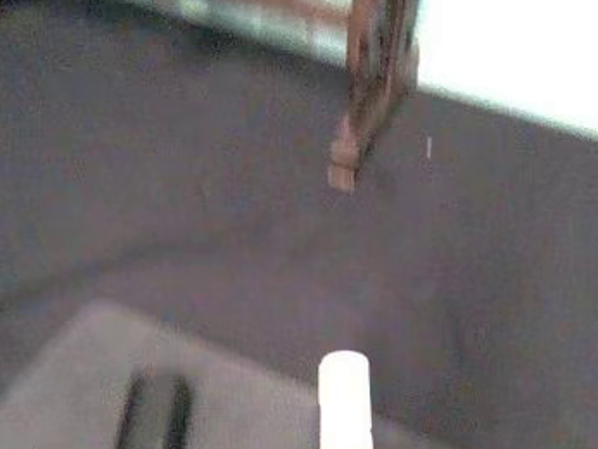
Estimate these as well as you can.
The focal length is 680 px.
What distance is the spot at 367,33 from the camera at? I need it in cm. 29.8 cm
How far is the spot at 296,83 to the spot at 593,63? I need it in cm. 15.4 cm
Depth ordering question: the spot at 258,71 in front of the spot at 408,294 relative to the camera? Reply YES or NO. NO
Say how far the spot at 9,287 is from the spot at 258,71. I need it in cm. 18.5 cm
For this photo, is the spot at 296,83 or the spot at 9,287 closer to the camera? The spot at 9,287
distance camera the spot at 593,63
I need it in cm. 33.9 cm
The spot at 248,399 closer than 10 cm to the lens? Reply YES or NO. NO
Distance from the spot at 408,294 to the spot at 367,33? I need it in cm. 11.2 cm
